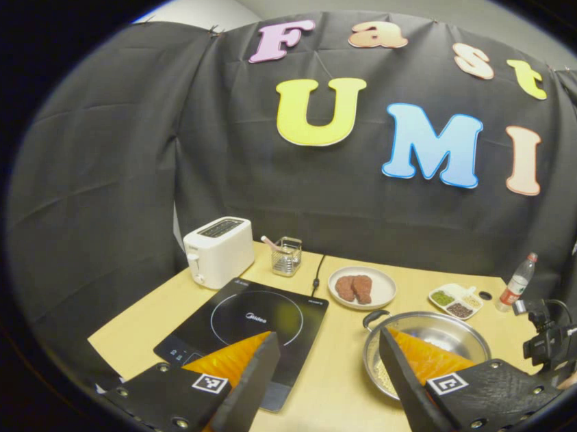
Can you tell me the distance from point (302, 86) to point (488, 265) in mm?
1123

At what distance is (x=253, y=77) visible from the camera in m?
0.764

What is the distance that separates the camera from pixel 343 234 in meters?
0.806

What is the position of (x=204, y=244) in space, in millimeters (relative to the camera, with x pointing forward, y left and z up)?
(547, 226, -81)

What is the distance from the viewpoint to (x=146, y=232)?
2.570 ft

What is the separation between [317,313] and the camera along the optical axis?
0.450 meters

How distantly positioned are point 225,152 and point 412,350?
96.7cm

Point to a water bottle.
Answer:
[514, 290]

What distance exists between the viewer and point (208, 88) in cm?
80.5

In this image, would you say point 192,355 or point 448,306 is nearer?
point 192,355

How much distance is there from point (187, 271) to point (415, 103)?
1032mm

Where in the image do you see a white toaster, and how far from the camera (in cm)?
(218, 249), 56.0 cm

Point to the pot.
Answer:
[460,333]

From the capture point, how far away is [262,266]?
750mm

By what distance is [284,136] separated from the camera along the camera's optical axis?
784 mm

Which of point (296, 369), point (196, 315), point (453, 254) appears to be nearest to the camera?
point (296, 369)

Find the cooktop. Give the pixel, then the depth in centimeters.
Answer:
[248,316], 43.6 centimeters

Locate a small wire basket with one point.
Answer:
(287, 255)

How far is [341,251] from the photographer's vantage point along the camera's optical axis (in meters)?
0.826

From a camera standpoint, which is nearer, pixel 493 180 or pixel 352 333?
pixel 352 333

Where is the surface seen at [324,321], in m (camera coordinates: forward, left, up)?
(0.474, -0.078, -0.295)

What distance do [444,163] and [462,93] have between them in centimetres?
34.1
